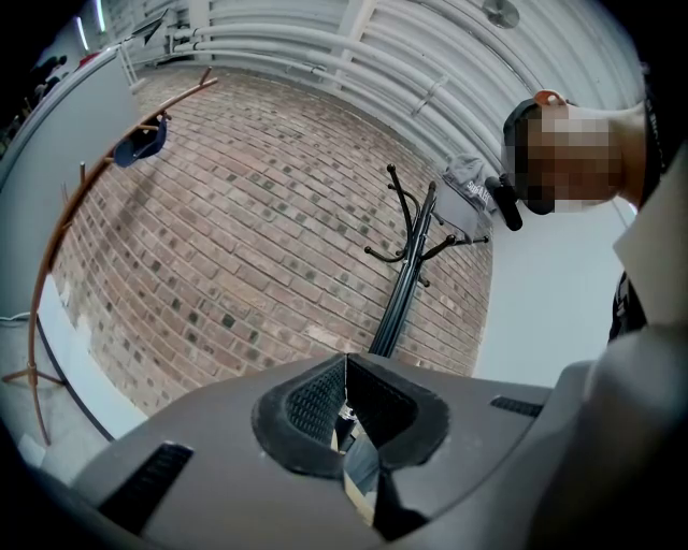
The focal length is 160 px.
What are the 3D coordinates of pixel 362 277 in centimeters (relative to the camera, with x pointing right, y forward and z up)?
(7.1, 65.6, -1.3)

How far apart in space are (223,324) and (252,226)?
373 millimetres

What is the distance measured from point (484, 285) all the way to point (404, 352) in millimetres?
824

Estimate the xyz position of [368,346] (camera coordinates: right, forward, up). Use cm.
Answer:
(9.1, 61.1, -28.8)

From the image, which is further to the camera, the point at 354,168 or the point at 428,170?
the point at 428,170

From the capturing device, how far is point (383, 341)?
327 mm

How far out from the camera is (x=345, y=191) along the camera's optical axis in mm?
705

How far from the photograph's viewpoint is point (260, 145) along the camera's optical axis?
2.006 feet

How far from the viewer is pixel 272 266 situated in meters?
0.552

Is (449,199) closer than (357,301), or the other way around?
(449,199)

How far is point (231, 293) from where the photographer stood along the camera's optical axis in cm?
49.2

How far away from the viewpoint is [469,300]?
85.5cm

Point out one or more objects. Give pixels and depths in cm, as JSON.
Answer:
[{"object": "coat rack", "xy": [409, 270], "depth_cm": 38.5}]

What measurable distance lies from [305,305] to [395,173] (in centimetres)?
49.8

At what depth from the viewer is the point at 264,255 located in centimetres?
55.0

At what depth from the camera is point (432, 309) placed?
743mm

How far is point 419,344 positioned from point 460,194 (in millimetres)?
647
